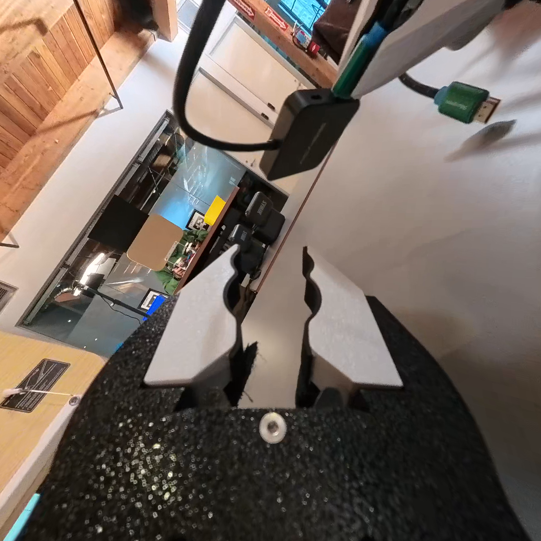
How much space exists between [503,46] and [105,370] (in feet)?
1.116

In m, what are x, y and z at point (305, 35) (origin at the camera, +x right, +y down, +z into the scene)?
(0.419, -2.860, 2.758)

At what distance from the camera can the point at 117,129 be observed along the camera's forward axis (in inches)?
132.31

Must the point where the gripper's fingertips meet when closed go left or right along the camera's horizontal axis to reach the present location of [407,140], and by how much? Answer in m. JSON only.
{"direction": "right", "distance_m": 0.145}

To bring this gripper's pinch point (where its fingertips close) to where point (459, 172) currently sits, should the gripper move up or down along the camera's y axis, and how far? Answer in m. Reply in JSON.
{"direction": "up", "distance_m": 0.053}

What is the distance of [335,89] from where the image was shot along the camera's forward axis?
0.134 m

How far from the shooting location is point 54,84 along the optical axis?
2.876 meters

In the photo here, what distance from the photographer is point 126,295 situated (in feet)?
11.341

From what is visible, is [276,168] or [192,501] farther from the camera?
[276,168]

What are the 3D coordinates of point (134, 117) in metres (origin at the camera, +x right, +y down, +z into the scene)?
(-2.062, -2.309, 3.435)

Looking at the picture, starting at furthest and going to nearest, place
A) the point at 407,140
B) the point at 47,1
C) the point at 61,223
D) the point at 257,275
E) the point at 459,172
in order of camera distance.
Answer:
the point at 61,223
the point at 47,1
the point at 257,275
the point at 407,140
the point at 459,172

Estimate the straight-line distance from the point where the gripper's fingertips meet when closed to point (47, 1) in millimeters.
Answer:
3675

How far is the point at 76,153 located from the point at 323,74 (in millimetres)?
3540

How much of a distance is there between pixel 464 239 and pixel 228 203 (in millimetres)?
1626

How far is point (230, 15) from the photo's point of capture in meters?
3.905

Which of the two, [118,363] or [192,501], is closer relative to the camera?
[192,501]

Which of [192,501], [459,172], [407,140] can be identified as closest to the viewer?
[192,501]

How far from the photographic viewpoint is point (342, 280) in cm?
10.2

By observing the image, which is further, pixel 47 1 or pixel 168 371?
pixel 47 1

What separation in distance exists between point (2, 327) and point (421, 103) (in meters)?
4.593

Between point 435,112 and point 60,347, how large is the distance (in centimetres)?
59.3

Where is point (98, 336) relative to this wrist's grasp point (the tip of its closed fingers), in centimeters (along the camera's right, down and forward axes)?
(-252.7, 98.7, 318.7)

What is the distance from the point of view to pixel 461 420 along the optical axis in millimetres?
55

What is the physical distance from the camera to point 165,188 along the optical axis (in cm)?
361.9

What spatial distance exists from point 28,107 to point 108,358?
10.952ft

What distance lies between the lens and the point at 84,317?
10.765ft

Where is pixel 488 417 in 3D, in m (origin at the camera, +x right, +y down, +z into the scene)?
(0.082, 0.055, 0.086)
